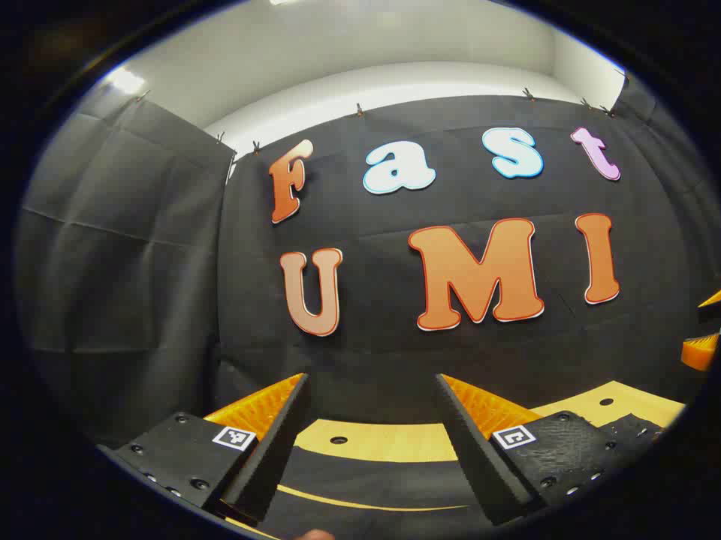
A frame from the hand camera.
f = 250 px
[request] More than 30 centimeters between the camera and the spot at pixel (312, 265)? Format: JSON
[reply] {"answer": true}
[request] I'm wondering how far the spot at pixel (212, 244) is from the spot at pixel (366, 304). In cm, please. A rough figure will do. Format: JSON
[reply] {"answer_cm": 64}
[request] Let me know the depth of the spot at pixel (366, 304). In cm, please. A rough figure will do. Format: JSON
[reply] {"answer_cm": 69}
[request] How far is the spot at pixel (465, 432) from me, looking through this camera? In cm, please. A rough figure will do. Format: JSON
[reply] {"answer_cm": 8}
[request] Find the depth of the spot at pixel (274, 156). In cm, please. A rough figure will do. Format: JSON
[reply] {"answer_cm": 86}
